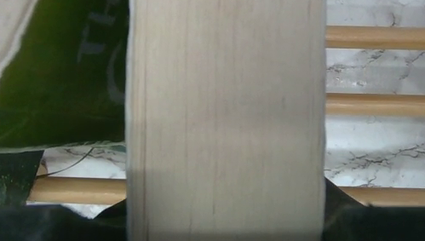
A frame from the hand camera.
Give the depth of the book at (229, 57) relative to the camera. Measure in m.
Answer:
about 0.059m
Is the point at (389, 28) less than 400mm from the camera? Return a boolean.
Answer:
true
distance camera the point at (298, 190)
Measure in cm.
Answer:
about 6.0cm
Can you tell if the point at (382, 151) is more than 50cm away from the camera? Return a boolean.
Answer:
false
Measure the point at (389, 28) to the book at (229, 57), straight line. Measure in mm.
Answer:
about 210mm
